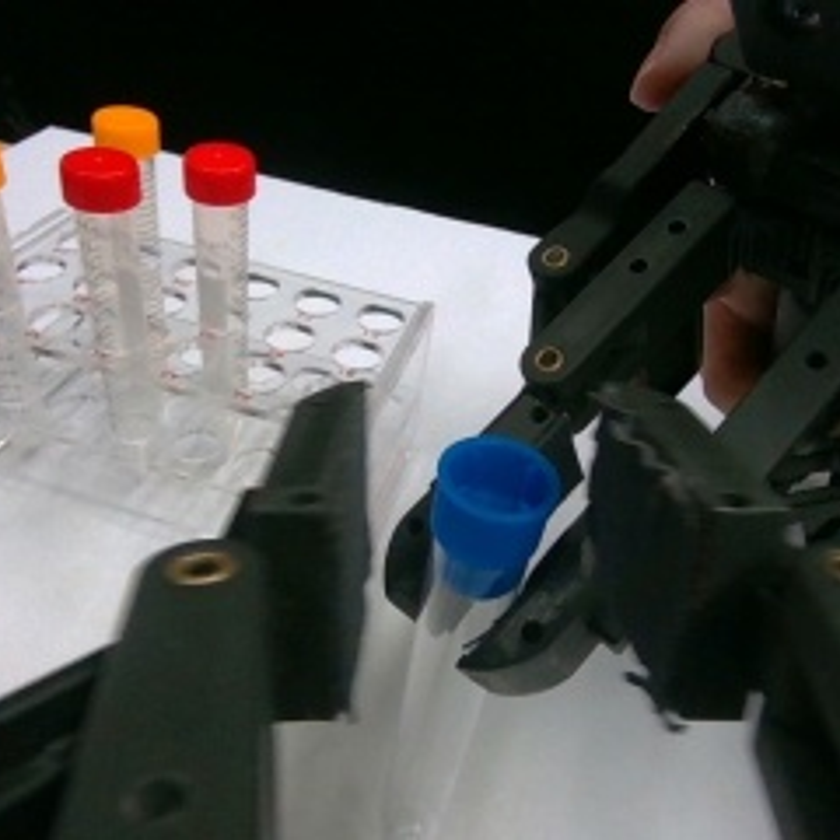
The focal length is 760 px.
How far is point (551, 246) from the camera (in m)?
0.143
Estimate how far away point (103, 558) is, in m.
0.261
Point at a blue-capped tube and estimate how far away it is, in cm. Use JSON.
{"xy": [498, 488], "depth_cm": 10.5}
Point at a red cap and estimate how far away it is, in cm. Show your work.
Position in the image: (218, 166)
Endpoints: (187, 175), (253, 175)
Span in the image = 253 - 187 = 66 px
Actual span ~ 1.9 cm
Depth = focal length * actual span / span in the image = 760 * 1.9 / 66 = 21.9 cm
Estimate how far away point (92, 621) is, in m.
0.242
